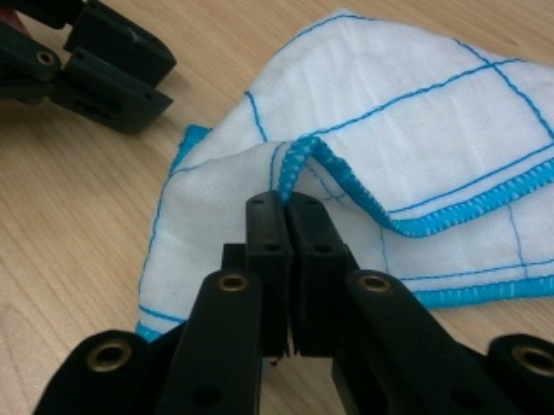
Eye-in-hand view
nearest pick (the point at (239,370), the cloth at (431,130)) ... point at (239,370)
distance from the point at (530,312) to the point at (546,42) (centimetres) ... 17.1
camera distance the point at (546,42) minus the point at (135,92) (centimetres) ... 9.3
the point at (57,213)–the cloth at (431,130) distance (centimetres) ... 14.6
